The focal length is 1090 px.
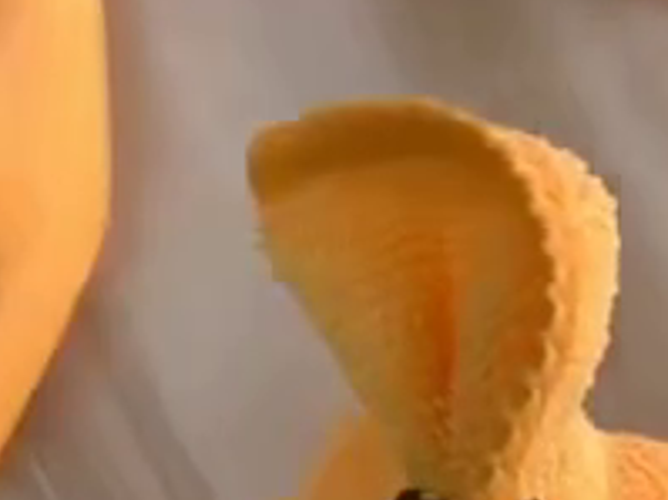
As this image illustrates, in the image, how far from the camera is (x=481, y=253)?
0.10 meters

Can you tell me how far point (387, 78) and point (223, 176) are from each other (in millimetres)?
42

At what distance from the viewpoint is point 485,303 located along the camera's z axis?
102 mm

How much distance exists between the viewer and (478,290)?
0.340 feet

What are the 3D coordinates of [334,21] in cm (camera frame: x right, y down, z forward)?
(0.0, -5.0, 24.8)

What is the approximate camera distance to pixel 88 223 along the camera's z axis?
0.727 feet

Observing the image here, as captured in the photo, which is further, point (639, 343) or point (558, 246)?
point (639, 343)

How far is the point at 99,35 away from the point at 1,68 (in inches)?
0.79

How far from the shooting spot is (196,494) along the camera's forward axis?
236 millimetres

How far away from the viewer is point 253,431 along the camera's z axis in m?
0.24

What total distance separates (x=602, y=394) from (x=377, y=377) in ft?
0.46

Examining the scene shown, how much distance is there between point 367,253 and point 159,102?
143 mm

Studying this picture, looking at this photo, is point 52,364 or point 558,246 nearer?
point 558,246

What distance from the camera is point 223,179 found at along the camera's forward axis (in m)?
0.24

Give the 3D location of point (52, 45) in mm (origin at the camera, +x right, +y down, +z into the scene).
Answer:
(-55, -39, 219)

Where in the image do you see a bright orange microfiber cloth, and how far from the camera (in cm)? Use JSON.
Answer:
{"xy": [451, 296], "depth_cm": 10.6}

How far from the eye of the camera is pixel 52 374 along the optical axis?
24.1 centimetres
